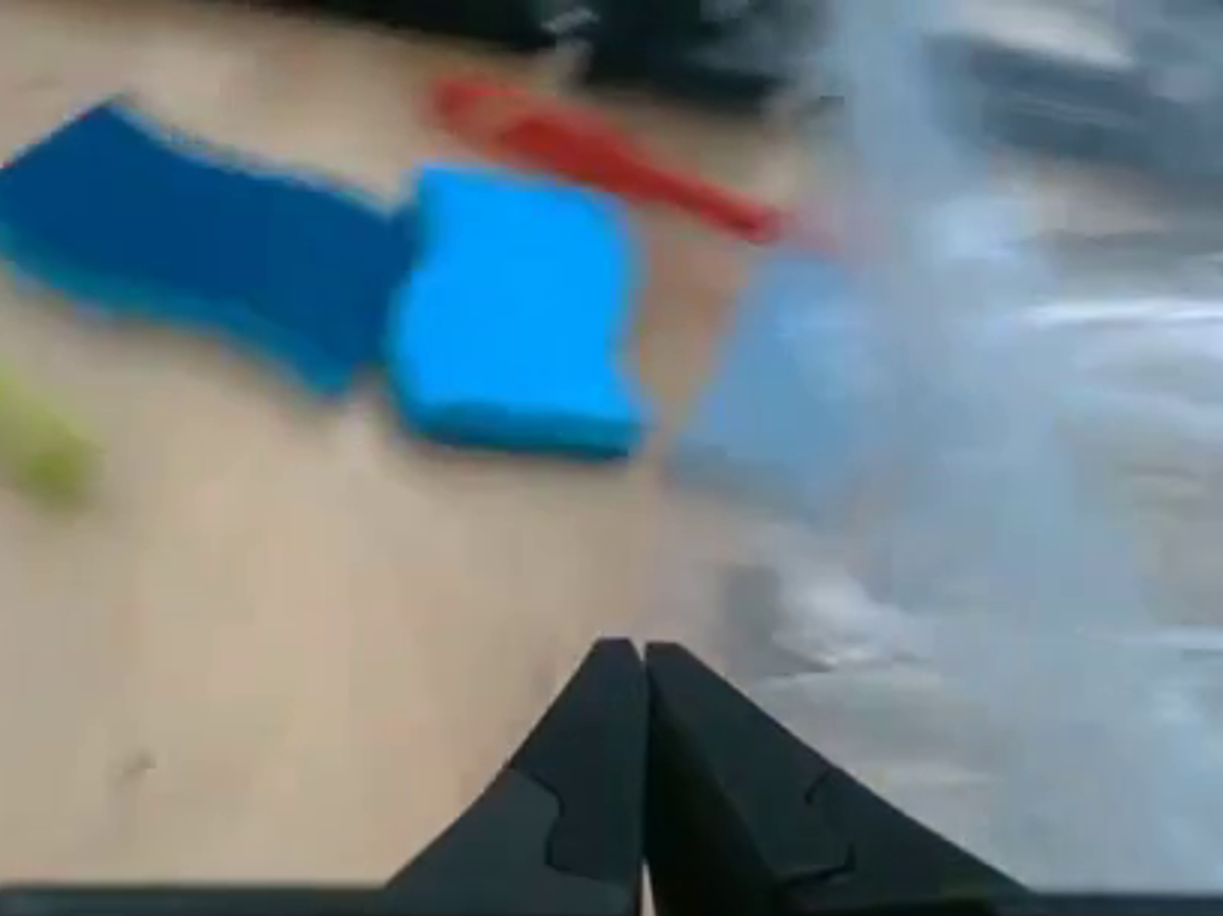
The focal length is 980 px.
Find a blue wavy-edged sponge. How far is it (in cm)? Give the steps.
Position in the image: (157, 226)
Edges: (6, 164), (386, 313)
Apparent size = sqrt((386 - 6)^2 + (313 - 164)^2) = 408 px
Physical size: about 11.5 cm
Depth = focal length * physical size / apparent size = 980 * 11.5 / 408 = 27.6 cm
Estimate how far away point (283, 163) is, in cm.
32.8
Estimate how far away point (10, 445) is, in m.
0.23
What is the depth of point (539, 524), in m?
0.26
